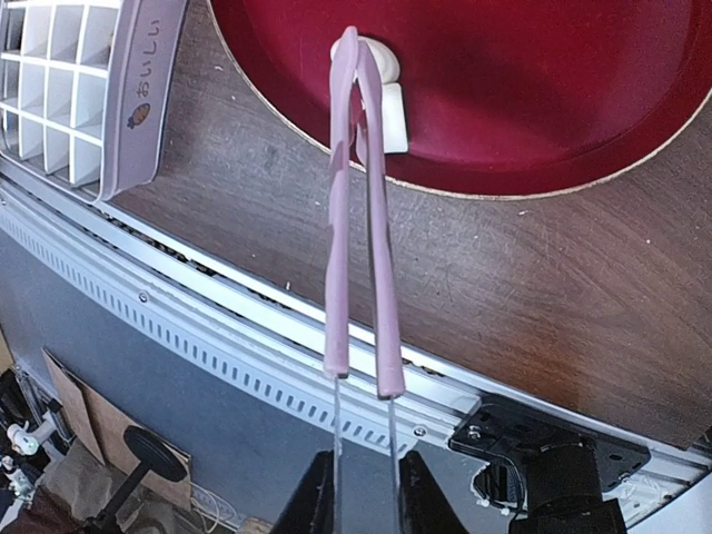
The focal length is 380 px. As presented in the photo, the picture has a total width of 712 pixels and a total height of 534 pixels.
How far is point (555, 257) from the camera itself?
8.36 inches

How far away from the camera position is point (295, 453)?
35.9cm

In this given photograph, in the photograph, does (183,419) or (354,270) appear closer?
(354,270)

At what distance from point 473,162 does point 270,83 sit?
0.399 feet

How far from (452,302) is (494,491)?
223 millimetres

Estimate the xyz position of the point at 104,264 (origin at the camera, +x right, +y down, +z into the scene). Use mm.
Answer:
(-252, 0, 312)

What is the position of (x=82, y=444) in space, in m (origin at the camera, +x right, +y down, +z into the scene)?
(-0.582, 0.377, 0.577)

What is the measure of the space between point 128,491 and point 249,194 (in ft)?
1.522

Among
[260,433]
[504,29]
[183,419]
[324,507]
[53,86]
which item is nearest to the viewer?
[324,507]

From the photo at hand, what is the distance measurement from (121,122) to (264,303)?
168 mm

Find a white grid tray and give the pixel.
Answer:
[45,89]

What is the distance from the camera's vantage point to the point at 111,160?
20.1cm

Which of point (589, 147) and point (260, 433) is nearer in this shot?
point (589, 147)

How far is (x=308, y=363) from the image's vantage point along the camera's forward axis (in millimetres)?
297

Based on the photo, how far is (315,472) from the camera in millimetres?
78

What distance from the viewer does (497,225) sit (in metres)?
0.214

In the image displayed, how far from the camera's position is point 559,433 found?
0.259 metres

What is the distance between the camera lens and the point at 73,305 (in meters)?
0.362
